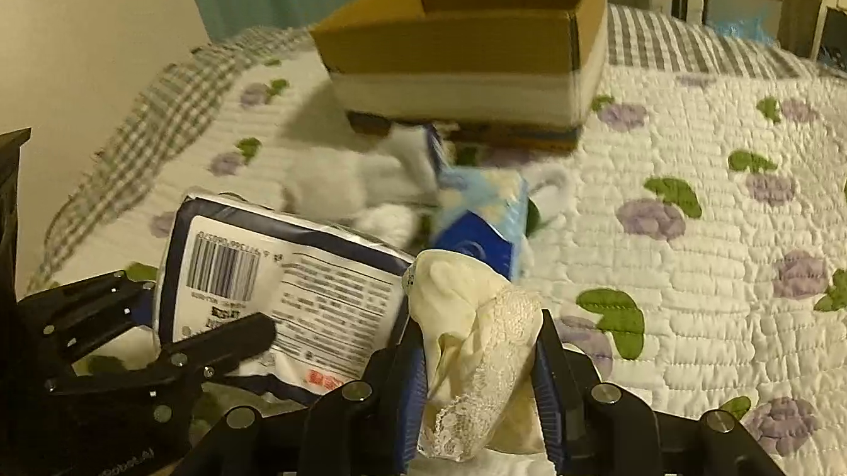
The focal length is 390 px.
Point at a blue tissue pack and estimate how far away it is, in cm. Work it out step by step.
Location: (479, 220)
Edge pixels: (435, 216), (525, 226)
Apparent size = sqrt((525 - 435)^2 + (226 - 216)^2) = 91 px
Real size: about 5.0 cm
Distance from the camera = focal length * real size / apparent size = 390 * 5.0 / 91 = 21.4 cm
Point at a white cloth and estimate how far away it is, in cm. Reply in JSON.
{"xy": [479, 325], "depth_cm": 11.4}
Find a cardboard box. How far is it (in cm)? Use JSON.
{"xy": [497, 49], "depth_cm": 23.3}
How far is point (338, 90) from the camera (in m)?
0.309
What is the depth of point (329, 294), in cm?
13.7
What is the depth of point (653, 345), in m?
0.185
